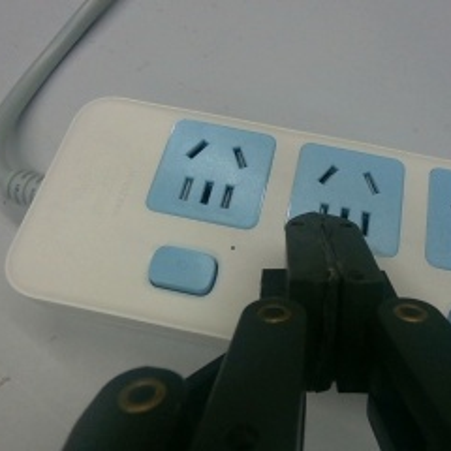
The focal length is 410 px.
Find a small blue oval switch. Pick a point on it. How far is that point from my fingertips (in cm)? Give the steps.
Where the fingertips would meet: pixel (315, 249), depth ≈ 11.2 cm
Small blue oval switch: pixel (183, 269), depth ≈ 11.3 cm
Forward = object depth − fingertip depth = 11.3 − 11.2 = 0.1 cm
Right of the fingertips ≈ -3.6 cm
Down from the fingertips ≈ 0.6 cm
Total distance = √(forward² + right² + down²) = √(0.1² + (-3.6)² + 0.6²) = 3.7 cm
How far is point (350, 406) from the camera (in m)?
0.127
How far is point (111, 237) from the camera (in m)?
0.117
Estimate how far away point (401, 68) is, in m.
0.189
